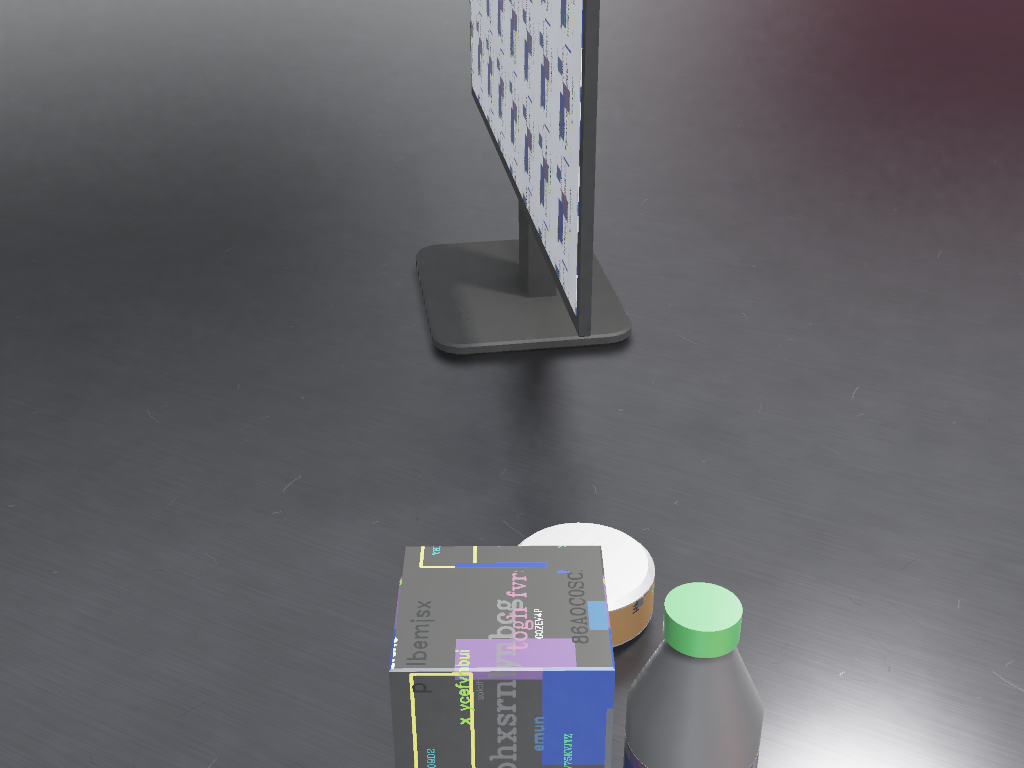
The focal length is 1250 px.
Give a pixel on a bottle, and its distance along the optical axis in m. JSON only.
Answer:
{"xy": [695, 689], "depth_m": 0.483}

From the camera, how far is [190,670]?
2.283 feet

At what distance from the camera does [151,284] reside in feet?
3.790

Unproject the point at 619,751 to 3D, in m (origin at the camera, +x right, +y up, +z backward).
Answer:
(0.055, -0.188, -0.641)

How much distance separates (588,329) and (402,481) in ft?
0.549

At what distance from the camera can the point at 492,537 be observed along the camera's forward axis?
80.5 cm

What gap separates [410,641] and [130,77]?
155.6 cm

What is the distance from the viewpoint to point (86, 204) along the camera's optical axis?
133.9 cm

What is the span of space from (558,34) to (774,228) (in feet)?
1.700

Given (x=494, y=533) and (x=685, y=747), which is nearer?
(x=685, y=747)

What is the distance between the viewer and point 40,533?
811 millimetres

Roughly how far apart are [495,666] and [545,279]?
0.716 m

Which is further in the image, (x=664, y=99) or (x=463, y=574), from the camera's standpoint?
(x=664, y=99)

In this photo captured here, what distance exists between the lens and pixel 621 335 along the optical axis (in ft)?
3.421

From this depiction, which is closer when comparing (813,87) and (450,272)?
(450,272)

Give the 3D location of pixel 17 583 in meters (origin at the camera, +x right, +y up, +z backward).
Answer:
(-0.303, -0.122, -0.765)

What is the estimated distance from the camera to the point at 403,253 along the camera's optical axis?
1.216 meters

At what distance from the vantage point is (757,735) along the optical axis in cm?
49.7
